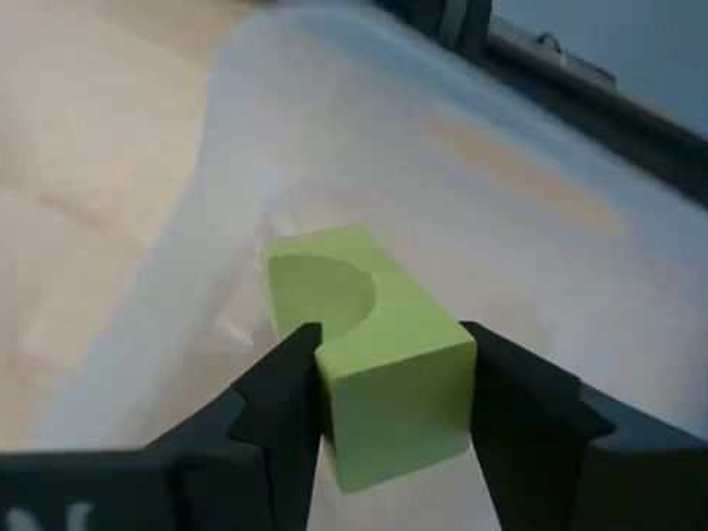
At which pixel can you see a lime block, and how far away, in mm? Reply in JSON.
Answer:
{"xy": [378, 370], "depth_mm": 83}

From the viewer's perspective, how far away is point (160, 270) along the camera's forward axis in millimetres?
157

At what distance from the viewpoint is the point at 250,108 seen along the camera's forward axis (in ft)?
0.545

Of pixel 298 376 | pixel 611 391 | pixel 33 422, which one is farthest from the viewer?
pixel 611 391

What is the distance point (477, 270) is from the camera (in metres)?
0.168

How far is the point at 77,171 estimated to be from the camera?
15.7 cm

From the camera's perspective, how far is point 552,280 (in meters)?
0.170

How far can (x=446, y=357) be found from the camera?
8.6 centimetres

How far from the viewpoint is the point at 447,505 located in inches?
6.27

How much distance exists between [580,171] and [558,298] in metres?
0.048

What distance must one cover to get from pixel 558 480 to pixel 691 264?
0.494ft

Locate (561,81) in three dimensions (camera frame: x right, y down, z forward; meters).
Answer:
(0.075, -0.066, 0.172)

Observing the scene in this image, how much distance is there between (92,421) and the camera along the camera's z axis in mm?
149

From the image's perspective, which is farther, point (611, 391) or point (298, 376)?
point (611, 391)

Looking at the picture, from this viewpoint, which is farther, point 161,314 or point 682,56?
point 682,56

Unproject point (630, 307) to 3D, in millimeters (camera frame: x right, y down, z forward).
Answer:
(99, 15, 172)

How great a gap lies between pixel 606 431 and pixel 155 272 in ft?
0.452

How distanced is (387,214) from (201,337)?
0.075m
